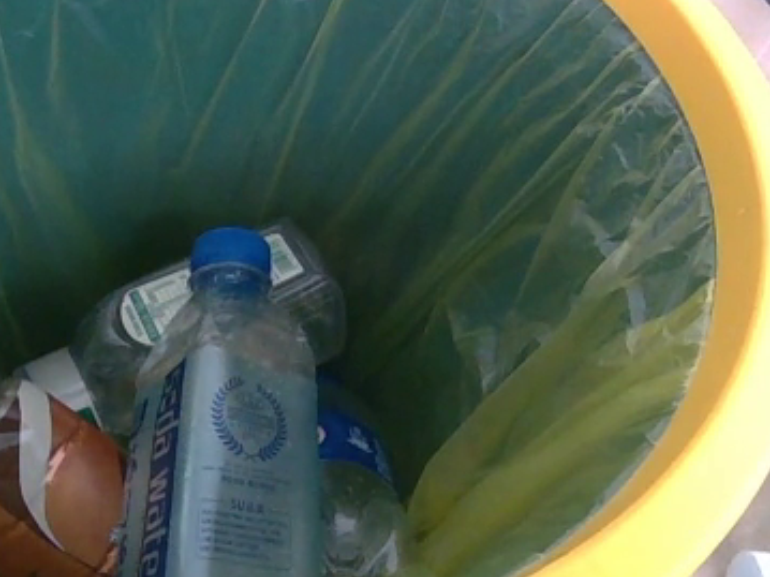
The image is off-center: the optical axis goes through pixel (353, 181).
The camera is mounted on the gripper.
Tell me the x, y, z offset in centimetres from the gripper's fingertips to the brown bottle, along camera axes x right, y down, z forward. -> (-10.6, 6.4, 17.7)
